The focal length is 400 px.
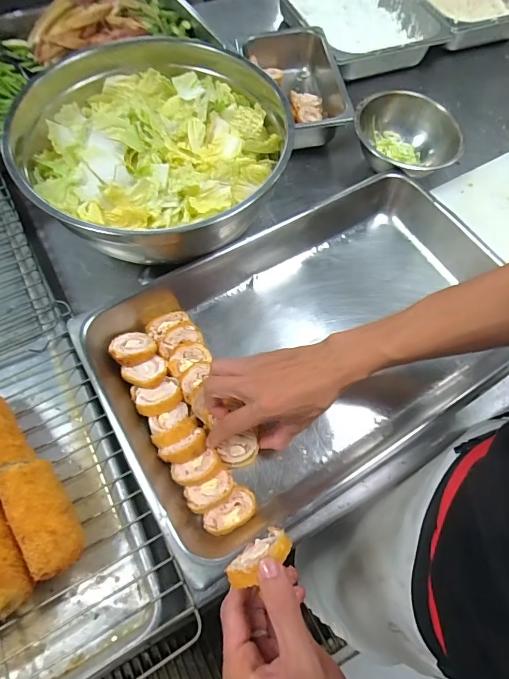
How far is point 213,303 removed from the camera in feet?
1.795

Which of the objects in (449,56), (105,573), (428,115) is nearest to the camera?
(105,573)

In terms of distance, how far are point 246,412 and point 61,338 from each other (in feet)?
0.876

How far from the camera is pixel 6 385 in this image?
0.478 meters

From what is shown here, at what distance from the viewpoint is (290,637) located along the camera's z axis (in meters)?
0.259

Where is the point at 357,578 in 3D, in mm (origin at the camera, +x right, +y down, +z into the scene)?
(116, 269, 451)

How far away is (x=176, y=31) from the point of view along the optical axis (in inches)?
29.82

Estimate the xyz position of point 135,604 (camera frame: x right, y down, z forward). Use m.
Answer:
(-0.118, 0.262, 0.397)

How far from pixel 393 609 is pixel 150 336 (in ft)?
1.302

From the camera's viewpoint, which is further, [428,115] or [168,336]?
[428,115]

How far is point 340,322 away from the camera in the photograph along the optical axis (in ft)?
1.824

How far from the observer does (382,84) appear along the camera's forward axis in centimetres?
81.0

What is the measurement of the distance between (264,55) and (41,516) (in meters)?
0.854

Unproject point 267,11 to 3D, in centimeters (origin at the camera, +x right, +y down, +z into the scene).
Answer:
(2.9, -73.9, 90.0)

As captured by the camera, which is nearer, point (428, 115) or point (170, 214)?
point (170, 214)

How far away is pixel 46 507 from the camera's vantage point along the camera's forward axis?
375 millimetres

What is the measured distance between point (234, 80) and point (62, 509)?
61.0cm

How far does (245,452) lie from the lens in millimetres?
448

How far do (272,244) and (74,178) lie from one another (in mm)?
269

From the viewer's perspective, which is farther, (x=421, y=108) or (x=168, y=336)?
(x=421, y=108)

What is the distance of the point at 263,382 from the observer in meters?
0.397

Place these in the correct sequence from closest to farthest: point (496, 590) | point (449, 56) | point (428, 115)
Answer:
point (496, 590), point (428, 115), point (449, 56)

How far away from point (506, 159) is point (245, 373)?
25.39 inches
